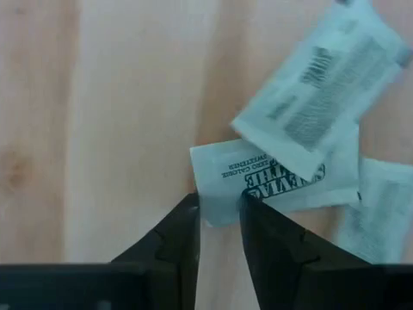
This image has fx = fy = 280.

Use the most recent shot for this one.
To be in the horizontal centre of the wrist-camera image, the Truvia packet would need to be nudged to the left.
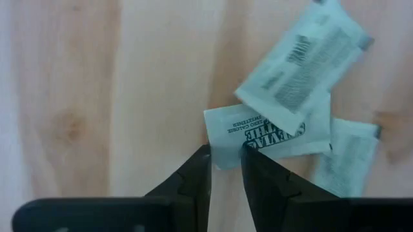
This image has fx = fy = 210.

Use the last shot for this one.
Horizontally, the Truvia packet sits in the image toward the right.
